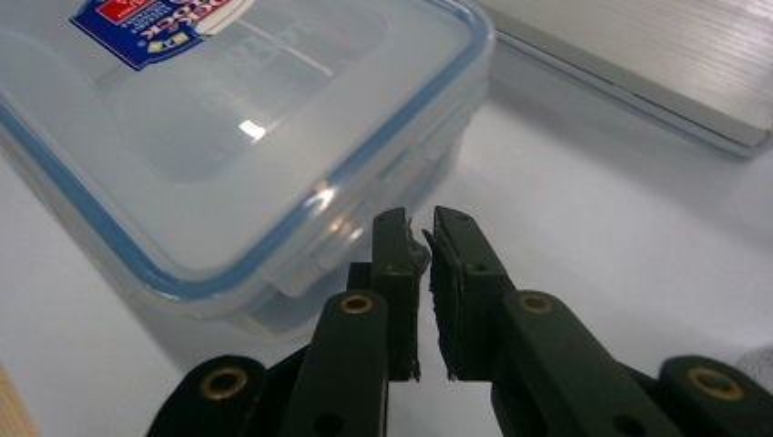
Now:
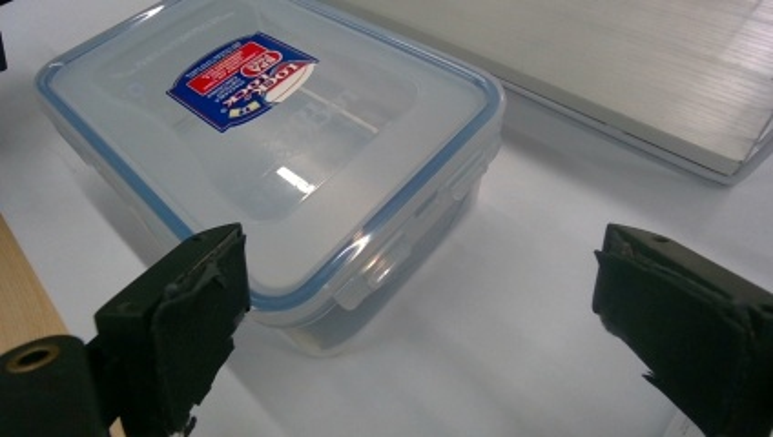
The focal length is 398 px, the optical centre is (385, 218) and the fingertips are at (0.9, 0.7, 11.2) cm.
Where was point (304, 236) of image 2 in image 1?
[239, 204]
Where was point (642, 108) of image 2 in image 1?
[657, 66]
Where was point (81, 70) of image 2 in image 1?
out of view
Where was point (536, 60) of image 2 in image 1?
[531, 2]
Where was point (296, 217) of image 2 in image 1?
[228, 180]
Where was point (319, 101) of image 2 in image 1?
[262, 35]
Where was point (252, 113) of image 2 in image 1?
[177, 48]
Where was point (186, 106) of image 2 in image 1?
[94, 37]
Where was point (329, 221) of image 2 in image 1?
[269, 184]
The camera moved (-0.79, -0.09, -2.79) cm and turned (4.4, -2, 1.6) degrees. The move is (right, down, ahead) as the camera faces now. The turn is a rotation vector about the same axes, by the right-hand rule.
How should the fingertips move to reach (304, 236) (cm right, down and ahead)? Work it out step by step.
Match in image 1: (239, 204)
Lens distortion: small
Corrected for the turn = (239, 204) rotated by (-4.4, 2, -1.6) degrees = (255, 238)
Disparity in x = 255 - 304 = -49 px
Pixels from centre = 255 - 385 = -130 px
Depth = (focal length * move right - pixels from centre * move ahead) / disparity = (398 * (-0.79) - (-130) * (-2.79)) / (-49) = (-314.42 - 362.7) / (-49) = -677.12 / (-49) = 13.8 cm
Right of the camera = (x - centre x) * depth / focal length = (304 - 385) * 13.8 / 398 = -2.8 cm
Down from the camera = (y - centre y) * depth / focal length = (236 - 218) * 13.8 / 398 = 0.6 cm
From the fingertips = (right, down, depth) - fingertips = (-2.8, 0.6, 13.8) - (0.9, 0.7, 11.2) = (-3.7, -0.1, 2.6) cm
Would the fingertips close on that exact spot? no
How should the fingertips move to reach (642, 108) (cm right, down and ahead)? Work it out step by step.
Match in image 1: (657, 66)
Lens distortion: small
Corrected for the turn = (657, 66) rotated by (-4.4, 2, -1.6) degrees = (666, 89)
Disparity in x = 666 - 642 = 24 px
Pixels from centre = 666 - 385 = 281 px
Depth = (focal length * move right - pixels from centre * move ahead) / disparity = (398 * (-0.79) - 281 * (-2.79)) / 24 = (-314.42 - (-783.99)) / 24 = 469.57 / 24 = 19.6 cm
Right of the camera ~ 12.8 cm
Down from the camera ~ -5.5 cm
From the fingertips = (right, down, depth) - fingertips = (12.8, -5.5, 19.6) - (0.9, 0.7, 11.2) = (11.9, -6.2, 8.4) cm
Would the fingertips close on that exact spot? no
